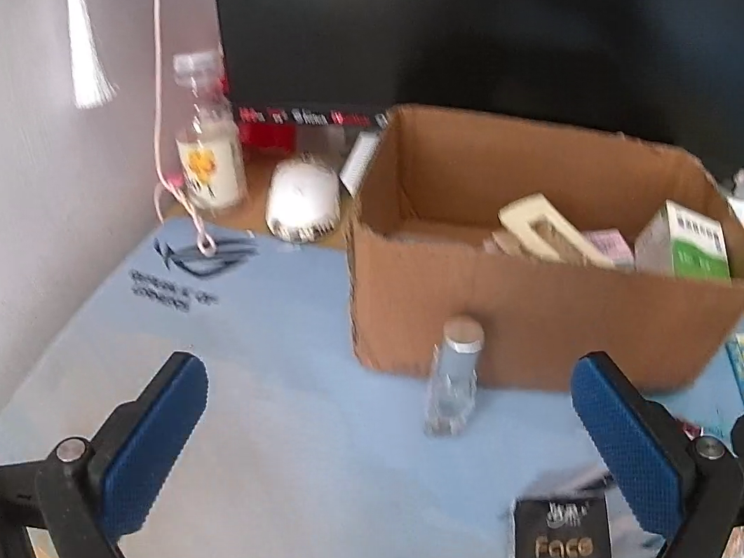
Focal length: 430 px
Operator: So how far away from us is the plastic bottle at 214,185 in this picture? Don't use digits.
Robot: fourteen inches
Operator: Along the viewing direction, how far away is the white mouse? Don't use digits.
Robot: fourteen inches
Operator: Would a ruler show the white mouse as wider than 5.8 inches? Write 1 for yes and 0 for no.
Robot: 0
